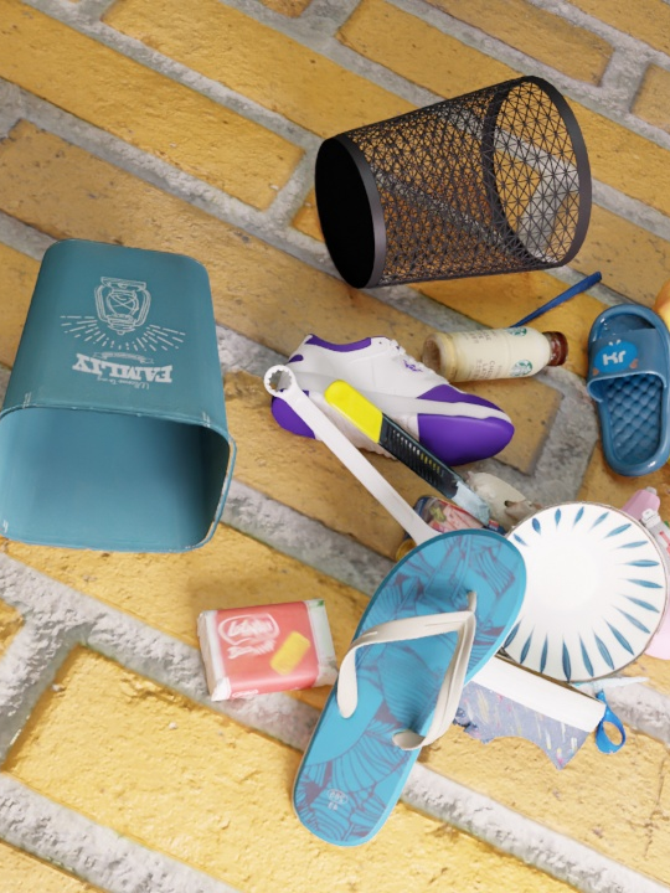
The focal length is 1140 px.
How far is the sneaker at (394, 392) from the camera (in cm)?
116.3
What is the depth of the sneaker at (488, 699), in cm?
102.2
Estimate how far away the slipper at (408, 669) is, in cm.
94.9
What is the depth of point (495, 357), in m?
1.222
